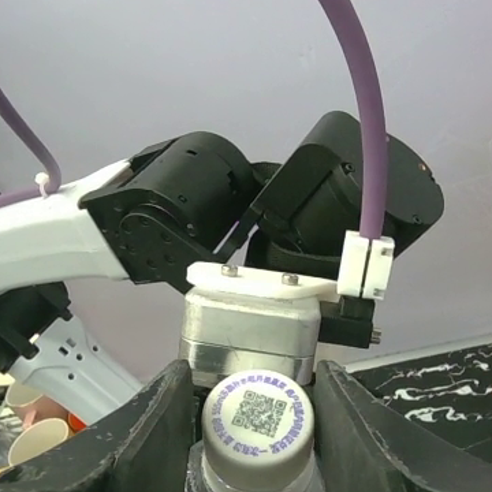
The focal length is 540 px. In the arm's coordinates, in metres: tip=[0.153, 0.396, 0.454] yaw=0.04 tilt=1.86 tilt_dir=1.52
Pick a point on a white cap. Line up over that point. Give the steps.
White cap: pixel (256, 435)
Spot straight below the gripper: (249, 369)
Offset right in the picture ~ 0.001 m
Offset up in the picture ~ -0.021 m
Picture right, in the arm's axes = (cos(yaw), sin(yaw)) = (cos(0.04), sin(0.04)) = (0.999, 0.040)
Picture up, in the arm's axes = (-sin(yaw), cos(yaw)) = (-0.040, 0.999)
Move = offset right * picture right + offset up * picture up = 0.001 * (0.999, 0.040) + (-0.021) * (-0.040, 0.999) = (0.002, -0.021) m
Goal = tip + move = (0.153, 0.396) + (0.002, -0.021) = (0.155, 0.375) m
Length of the move = sqrt(0.002**2 + (-0.021)**2) = 0.021 m
Lined up already (within 0.02 m)? 0.021 >= 0.02, so no
